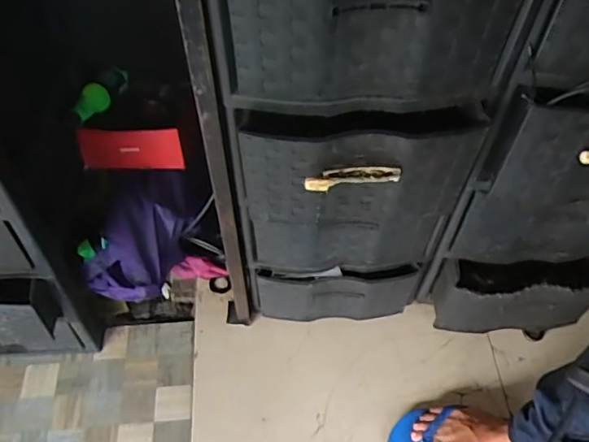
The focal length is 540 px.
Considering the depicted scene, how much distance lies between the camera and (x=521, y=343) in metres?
1.103

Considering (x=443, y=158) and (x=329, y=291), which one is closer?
(x=443, y=158)

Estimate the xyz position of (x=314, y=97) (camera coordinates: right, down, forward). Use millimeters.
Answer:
(23, -141, 625)

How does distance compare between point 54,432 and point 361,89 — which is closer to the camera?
point 361,89

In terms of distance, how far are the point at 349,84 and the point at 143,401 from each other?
745mm

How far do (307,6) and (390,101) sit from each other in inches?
6.48

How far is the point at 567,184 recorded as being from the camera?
75.0 cm

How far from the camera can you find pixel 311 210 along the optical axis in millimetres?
751

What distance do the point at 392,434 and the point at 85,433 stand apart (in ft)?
1.860

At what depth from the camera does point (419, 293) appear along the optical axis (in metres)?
1.140

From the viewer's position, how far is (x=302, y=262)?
94.4 centimetres

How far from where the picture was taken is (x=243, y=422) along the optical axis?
102.2 centimetres

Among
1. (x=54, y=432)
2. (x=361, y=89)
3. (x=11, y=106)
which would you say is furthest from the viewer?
(x=54, y=432)

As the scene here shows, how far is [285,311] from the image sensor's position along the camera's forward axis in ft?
3.555

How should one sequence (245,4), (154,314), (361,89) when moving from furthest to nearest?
(154,314) > (361,89) > (245,4)

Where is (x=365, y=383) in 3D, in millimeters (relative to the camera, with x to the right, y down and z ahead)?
(139, 318, 1061)

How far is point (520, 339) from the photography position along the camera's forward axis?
1.100m

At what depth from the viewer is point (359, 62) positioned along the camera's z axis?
59.8 centimetres

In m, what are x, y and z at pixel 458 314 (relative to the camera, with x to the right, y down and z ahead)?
(0.312, 0.177, 1.037)

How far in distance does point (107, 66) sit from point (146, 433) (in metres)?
0.716

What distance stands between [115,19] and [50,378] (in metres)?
0.696

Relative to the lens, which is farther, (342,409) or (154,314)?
(154,314)

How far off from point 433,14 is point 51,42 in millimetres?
757
